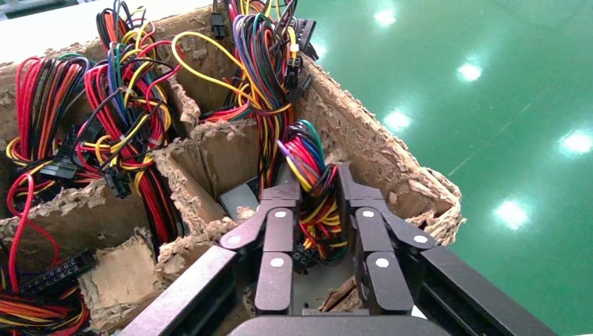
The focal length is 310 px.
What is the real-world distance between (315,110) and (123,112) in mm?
127

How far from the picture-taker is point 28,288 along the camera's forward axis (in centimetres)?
19.4

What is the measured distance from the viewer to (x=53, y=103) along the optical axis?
201 millimetres

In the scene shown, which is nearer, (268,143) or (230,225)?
(230,225)

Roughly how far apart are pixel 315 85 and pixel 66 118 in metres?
0.18

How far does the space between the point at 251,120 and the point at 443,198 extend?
0.468 feet

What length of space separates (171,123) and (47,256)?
0.13 metres

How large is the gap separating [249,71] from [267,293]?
146 mm

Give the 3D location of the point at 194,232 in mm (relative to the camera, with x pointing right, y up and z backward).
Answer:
(-59, -35, -173)

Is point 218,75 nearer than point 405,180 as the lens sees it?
No

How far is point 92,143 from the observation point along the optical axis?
0.673 ft

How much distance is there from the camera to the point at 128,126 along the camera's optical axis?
193 mm

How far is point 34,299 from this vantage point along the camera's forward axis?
0.20m

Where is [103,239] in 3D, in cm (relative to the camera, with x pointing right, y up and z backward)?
(-14.5, -5.0, -22.6)

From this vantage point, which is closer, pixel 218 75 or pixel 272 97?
pixel 272 97

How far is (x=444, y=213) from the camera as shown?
0.531ft

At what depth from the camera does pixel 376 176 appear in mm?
205

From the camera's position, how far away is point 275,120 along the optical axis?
23.0 centimetres

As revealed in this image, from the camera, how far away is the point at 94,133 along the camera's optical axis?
8.30 inches

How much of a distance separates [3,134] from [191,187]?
0.509 ft

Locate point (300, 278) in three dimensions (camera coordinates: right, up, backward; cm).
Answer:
(0.2, -8.6, -24.5)
